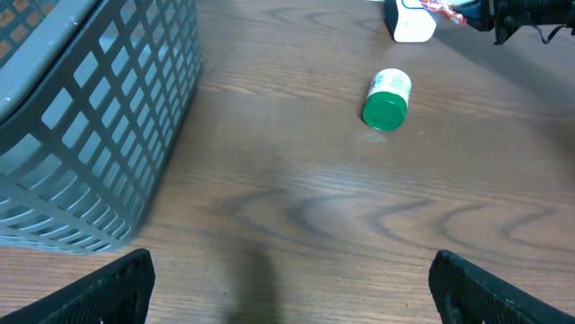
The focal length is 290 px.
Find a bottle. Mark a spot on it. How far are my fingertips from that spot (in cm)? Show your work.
Where the fingertips would meet: pixel (287, 265), depth ≈ 9.5 cm
Bottle: pixel (388, 95), depth ≈ 45.0 cm
Forward = object depth − fingertip depth = 45.0 − 9.5 = 35.5 cm
Right of the fingertips ≈ 15.3 cm
Down from the fingertips ≈ -13.6 cm
Straight-line distance = √(forward² + right² + down²) = √(35.5² + 15.3² + (-13.6)²) = 41.0 cm
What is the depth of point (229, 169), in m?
0.431
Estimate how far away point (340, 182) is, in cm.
43.9
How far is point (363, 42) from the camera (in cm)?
61.2
